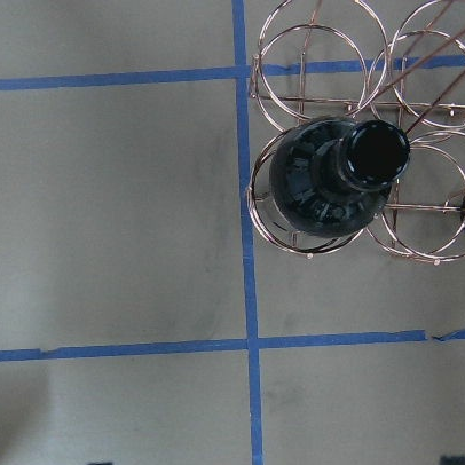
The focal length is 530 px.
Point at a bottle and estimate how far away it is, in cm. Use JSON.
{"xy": [335, 166], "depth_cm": 24.4}
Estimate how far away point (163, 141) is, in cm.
46.1
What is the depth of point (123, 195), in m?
0.463
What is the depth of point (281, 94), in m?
0.458
